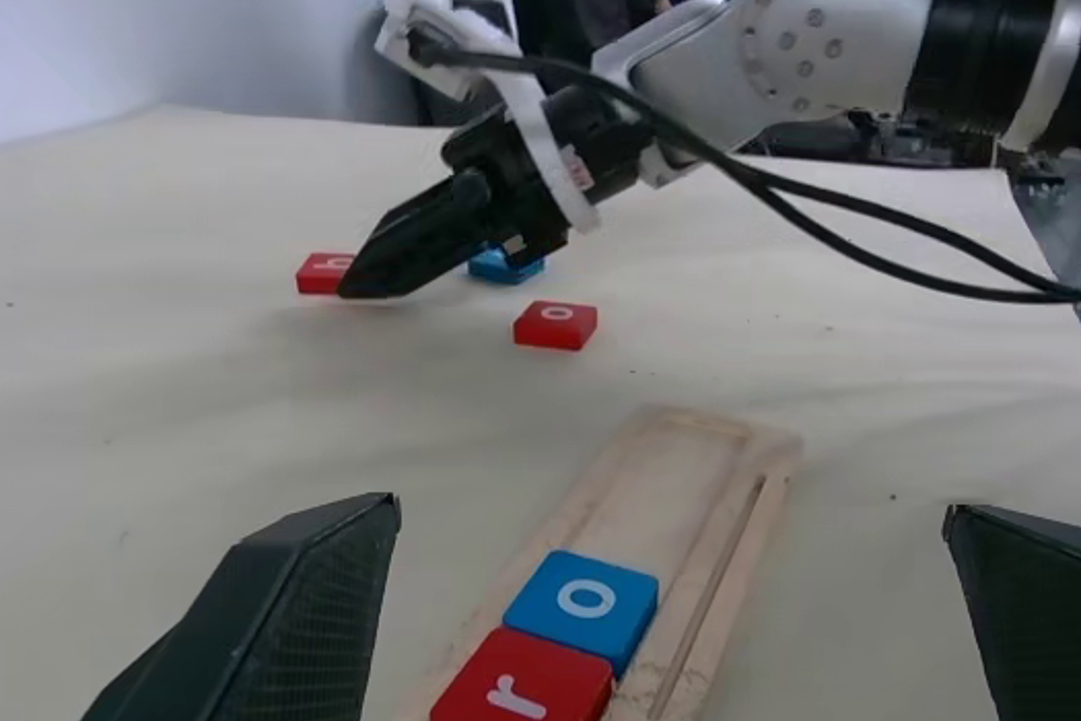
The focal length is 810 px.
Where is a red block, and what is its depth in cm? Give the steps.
Position in the image: (550, 326)
Opposite edges: (516, 321), (596, 329)
Size in pixels = √((596 - 516)² + (329 - 321)²) = 80 px
Real size ≈ 3.2 cm
Depth = focal length × real size / size in pixels = 810 × 3.2 / 80 = 32.4 cm
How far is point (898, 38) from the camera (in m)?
0.260
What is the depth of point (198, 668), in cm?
6.1
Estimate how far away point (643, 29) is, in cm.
30.6
